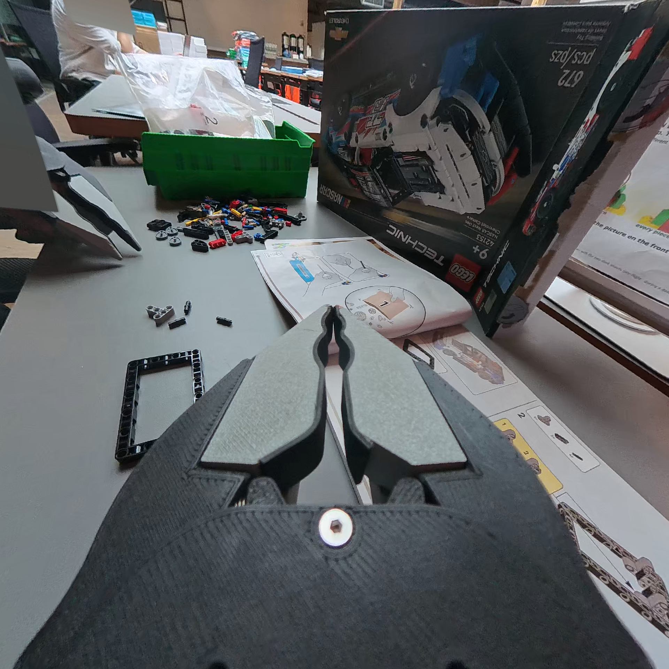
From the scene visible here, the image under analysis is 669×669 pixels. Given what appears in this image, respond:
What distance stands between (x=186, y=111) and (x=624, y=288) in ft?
2.28

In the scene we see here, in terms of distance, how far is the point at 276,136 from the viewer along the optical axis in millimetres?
663

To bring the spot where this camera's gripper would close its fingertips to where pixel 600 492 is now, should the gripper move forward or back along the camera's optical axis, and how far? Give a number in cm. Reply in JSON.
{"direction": "forward", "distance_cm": 5.0}

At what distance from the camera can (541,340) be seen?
0.33 m

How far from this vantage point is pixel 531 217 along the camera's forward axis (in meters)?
0.27

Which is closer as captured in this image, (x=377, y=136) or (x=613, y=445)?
(x=613, y=445)

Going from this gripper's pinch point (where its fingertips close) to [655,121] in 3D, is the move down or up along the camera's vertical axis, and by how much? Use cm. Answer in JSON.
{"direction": "up", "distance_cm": 12.2}

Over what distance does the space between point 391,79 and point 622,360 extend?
1.454ft

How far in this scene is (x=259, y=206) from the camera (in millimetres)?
521

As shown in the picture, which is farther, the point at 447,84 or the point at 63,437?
the point at 447,84

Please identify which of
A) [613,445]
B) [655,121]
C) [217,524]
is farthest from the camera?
[613,445]

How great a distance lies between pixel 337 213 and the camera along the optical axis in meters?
0.55

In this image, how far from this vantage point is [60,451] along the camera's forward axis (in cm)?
18.9

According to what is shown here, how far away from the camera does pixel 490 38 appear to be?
265mm

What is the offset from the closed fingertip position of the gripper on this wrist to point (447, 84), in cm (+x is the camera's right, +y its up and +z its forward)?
(12.6, 26.3, 15.8)

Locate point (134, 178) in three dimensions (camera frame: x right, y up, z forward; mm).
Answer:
(-404, 315, 568)

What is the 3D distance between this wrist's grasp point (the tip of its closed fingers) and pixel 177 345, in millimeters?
188

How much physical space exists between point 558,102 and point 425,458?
1.104ft

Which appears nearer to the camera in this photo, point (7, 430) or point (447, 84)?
point (7, 430)

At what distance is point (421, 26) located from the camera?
310 mm

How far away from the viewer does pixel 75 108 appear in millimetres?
593

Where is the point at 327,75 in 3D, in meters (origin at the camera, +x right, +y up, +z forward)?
(-0.012, 0.412, 0.446)

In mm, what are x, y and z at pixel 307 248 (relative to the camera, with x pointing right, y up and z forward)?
(-42, 133, 434)

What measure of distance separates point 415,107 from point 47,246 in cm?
49.9

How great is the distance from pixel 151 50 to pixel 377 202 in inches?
198.26

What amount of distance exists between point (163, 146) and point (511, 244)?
20.56 inches

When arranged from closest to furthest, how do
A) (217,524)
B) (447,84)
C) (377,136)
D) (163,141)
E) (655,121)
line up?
(217,524), (655,121), (447,84), (377,136), (163,141)
